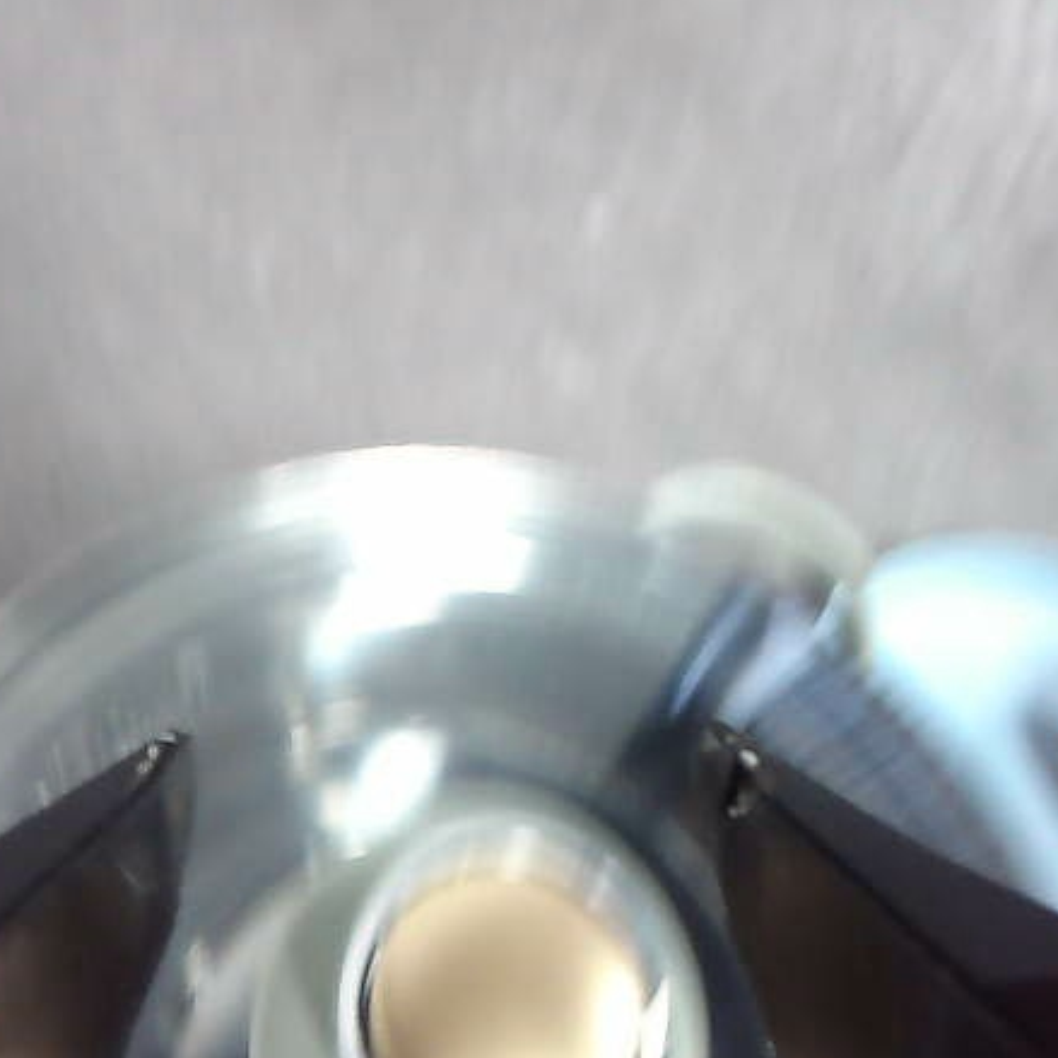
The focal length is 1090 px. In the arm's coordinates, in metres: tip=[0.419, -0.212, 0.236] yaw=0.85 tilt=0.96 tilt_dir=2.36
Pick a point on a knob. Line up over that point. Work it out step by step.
Knob: pixel (509, 989)
Going straight down, the gripper lands at: (425, 865)
Offset right in the picture ~ 0.012 m
Offset up in the picture ~ -0.017 m
Picture right, in the arm's axes = (cos(yaw), sin(yaw)) = (cos(0.85), sin(0.85)) = (0.660, 0.751)
Picture up, in the arm's axes = (-sin(yaw), cos(yaw)) = (-0.751, 0.660)
Move = offset right * picture right + offset up * picture up = 0.012 * (0.660, 0.751) + (-0.017) * (-0.751, 0.660) = (0.021, -0.002) m
New position = tip + move = (0.419, -0.212) + (0.021, -0.002) = (0.440, -0.214) m
Length of the move = sqrt(0.021**2 + (-0.002)**2) = 0.021 m
Already lined up (within 0.02 m)? 0.021 >= 0.02, so no
